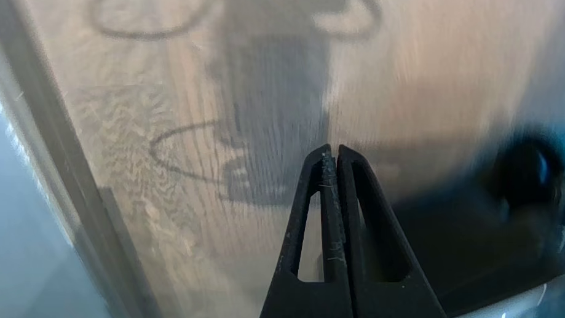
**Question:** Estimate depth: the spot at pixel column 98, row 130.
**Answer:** 0.486 meters.

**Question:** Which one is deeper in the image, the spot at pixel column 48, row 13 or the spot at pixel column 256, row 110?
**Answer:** The spot at pixel column 256, row 110.

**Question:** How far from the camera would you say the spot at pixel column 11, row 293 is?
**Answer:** 0.385 meters.

